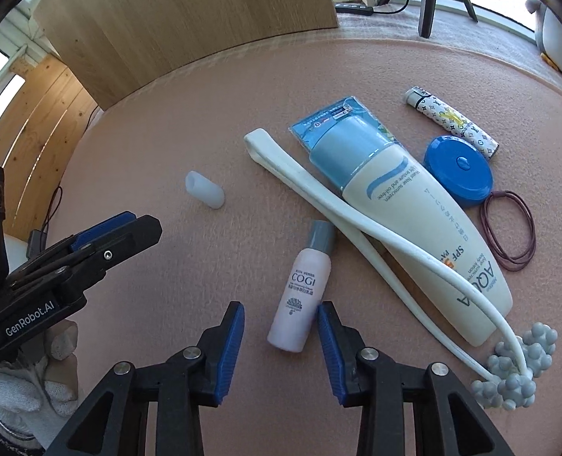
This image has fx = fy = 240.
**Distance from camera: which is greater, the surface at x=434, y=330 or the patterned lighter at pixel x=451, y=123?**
The patterned lighter at pixel x=451, y=123

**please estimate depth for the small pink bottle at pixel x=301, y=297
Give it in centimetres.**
11.6 cm

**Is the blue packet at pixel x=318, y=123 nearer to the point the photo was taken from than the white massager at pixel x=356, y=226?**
No

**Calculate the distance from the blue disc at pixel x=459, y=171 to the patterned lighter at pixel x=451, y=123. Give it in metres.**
0.047 m

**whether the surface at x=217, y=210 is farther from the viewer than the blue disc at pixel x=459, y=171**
Yes

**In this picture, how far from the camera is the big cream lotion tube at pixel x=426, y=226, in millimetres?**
95 mm

